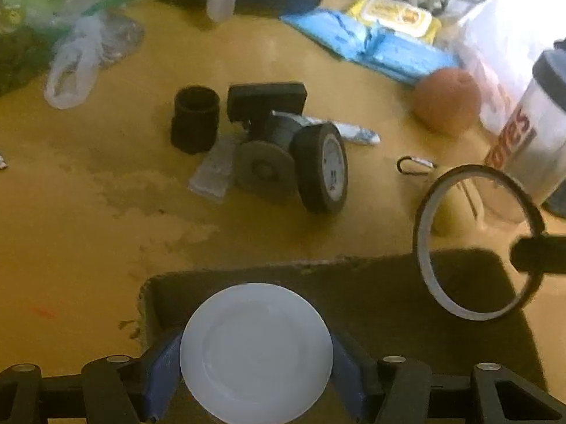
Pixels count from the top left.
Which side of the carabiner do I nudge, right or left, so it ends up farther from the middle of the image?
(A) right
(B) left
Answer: B
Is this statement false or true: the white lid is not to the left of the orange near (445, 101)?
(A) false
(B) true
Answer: A
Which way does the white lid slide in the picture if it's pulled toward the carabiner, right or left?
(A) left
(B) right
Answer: B
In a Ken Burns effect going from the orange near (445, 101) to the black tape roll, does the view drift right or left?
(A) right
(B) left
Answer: B
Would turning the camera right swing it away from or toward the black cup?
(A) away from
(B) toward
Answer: A
